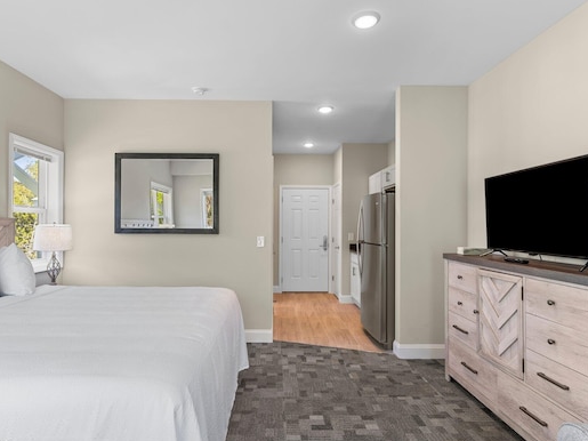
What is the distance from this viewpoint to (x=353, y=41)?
2.81 m

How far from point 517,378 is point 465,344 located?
0.60 m

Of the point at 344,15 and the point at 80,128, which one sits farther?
the point at 80,128

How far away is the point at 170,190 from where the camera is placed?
13.2ft

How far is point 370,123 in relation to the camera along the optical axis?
5.10 m

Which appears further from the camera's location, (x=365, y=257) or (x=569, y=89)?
(x=365, y=257)

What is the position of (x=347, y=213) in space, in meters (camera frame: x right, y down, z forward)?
(0.87, -0.12, 6.37)

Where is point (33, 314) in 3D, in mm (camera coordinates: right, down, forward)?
(-1465, 530, 2074)

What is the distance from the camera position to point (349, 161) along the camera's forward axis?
636 cm

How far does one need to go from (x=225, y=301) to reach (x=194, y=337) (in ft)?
3.03

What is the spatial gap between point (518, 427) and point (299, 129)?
4103 mm

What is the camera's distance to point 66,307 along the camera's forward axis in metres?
2.29

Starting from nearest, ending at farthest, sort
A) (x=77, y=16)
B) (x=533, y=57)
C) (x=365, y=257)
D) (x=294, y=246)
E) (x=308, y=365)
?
(x=77, y=16) < (x=533, y=57) < (x=308, y=365) < (x=365, y=257) < (x=294, y=246)

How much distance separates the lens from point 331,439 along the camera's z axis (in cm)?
229

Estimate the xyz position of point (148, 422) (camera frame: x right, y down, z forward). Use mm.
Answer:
(-475, 660, 1224)

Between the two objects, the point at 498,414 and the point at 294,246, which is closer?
the point at 498,414

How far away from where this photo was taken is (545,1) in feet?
7.86

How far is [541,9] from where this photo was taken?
2.48m

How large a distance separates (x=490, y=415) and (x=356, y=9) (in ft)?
9.14

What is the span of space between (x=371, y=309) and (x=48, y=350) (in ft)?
11.2

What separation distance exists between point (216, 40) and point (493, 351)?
2845 mm

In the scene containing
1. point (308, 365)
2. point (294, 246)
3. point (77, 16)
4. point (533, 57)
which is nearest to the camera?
point (77, 16)

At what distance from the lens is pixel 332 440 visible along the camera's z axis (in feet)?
7.46
